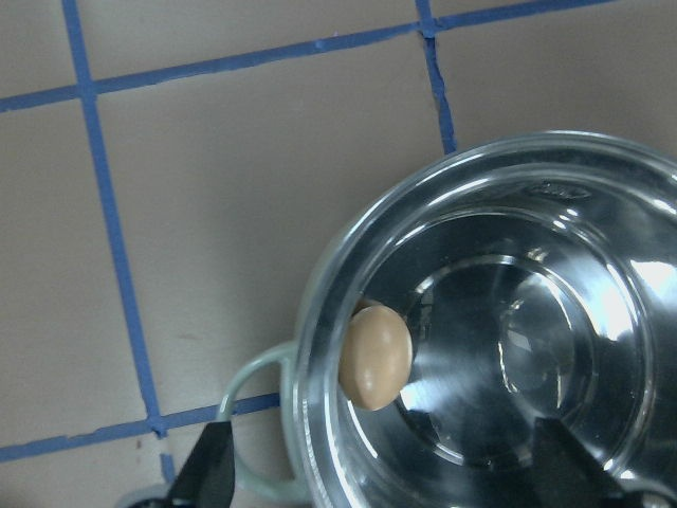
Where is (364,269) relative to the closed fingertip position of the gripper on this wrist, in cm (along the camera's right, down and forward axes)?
(-0.2, -5.1, 6.1)

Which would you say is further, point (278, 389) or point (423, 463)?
point (278, 389)

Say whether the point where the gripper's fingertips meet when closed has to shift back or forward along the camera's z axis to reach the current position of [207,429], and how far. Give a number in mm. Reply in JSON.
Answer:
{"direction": "back", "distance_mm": 21}

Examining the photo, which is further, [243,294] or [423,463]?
[243,294]

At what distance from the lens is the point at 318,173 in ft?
1.141

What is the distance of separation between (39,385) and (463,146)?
1.120 ft

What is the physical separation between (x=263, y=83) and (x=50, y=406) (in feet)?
0.886

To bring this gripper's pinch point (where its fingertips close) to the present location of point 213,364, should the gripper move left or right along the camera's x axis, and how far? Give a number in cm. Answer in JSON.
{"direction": "left", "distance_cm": 10.2}

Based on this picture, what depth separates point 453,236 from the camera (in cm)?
30.4

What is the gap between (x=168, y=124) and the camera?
34.4 centimetres

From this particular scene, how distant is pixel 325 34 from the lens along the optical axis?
35.0cm

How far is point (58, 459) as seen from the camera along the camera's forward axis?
1.110 feet

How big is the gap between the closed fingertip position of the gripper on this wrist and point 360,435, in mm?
142

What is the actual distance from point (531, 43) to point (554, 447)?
0.315m

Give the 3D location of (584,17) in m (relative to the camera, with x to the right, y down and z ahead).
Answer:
(0.178, -0.174, 0.357)

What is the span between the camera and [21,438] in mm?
337

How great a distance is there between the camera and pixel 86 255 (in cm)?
34.0

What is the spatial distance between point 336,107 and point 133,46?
149mm

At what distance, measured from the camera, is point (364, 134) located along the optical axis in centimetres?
35.0

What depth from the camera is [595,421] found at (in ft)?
1.014

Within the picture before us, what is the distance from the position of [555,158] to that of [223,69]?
23.5 centimetres

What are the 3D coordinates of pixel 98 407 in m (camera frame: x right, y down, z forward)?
(-0.168, 0.105, 0.340)

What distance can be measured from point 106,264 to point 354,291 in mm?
206

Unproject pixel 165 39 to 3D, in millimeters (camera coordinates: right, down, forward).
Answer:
(-124, -152, 345)

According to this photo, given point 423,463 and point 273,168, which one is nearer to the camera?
point 423,463
